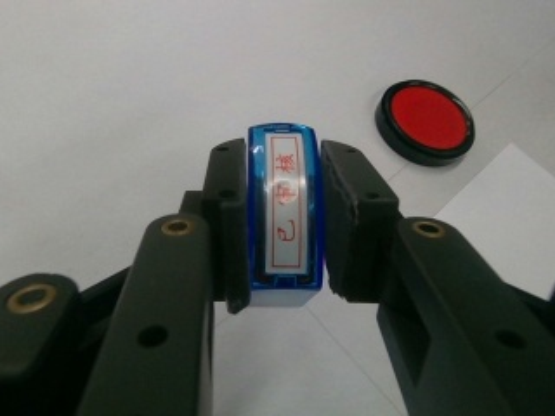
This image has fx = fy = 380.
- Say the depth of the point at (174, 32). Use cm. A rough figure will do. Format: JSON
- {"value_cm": 27}
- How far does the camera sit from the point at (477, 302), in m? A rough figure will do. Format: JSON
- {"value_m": 0.06}
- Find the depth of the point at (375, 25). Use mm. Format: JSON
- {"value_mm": 323}
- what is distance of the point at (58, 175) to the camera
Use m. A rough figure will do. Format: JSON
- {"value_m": 0.20}
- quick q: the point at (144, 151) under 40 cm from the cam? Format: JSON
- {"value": true}
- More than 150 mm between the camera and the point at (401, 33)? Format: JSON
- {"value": true}
